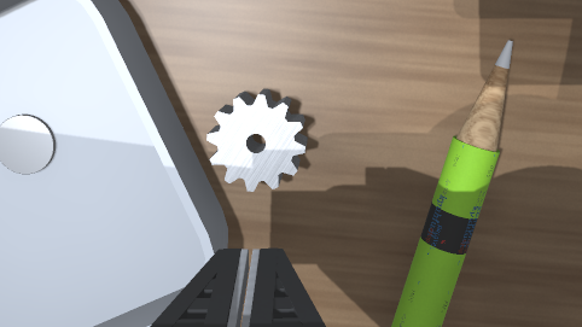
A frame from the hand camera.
1. Where is pixel [508, 120] left-right relative to the gripper fingers, and how far (centimeters)? Roughly is fine.
Right: 8 centimetres
2. Is the tray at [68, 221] rightward of where the gripper currently is? Answer yes or no.
No
3. Gripper needs to go left or right to reach the coin?
Left
4. Robot, how far are your fingertips from the gear (centimeters)? Roughly is fine.
About 11 centimetres
